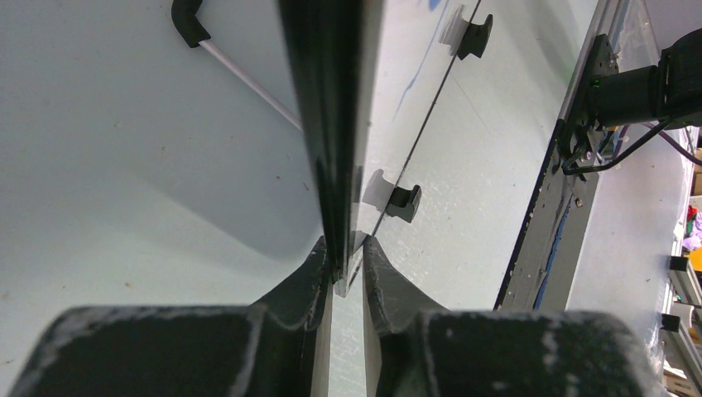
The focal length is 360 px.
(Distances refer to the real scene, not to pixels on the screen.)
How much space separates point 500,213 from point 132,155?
0.294 m

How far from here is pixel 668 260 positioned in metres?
0.676

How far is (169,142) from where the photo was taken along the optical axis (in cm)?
16.4

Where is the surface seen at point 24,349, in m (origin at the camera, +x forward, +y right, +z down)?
(0.134, -0.125, 0.057)

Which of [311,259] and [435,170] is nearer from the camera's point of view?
[311,259]

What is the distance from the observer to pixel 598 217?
1.530 feet

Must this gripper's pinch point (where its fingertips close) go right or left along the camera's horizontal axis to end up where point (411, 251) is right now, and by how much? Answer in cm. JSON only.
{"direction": "right", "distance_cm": 4.4}

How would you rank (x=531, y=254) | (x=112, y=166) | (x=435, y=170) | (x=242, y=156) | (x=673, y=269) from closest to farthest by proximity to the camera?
(x=112, y=166)
(x=242, y=156)
(x=435, y=170)
(x=531, y=254)
(x=673, y=269)

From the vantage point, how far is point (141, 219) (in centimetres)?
15.7

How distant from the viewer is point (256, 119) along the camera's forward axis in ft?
0.621

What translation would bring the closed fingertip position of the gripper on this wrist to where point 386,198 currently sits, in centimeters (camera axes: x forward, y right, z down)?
(9.0, 2.3, -1.9)

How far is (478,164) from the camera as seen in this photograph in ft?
1.017

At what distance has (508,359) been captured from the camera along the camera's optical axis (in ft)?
0.104

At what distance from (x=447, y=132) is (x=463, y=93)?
1.63 inches

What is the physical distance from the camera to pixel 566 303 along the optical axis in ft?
1.331

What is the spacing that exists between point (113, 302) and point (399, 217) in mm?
160

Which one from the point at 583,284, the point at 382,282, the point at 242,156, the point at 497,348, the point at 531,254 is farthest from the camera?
the point at 583,284

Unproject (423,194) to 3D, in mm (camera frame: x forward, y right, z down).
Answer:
(267, 52, -3)

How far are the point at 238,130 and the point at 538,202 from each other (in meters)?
0.318

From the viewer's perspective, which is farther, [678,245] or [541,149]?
[678,245]

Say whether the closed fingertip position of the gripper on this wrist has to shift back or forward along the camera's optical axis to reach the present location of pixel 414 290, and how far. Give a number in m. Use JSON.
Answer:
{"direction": "back", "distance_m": 0.061}

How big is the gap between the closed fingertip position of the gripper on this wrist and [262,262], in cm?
6.5

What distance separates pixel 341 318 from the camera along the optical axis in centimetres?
22.2

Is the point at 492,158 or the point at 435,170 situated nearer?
the point at 435,170

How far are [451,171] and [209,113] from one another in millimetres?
189

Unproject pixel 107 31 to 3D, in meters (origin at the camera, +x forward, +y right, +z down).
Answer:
(0.150, -0.105, -0.071)

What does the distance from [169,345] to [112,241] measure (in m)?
0.146
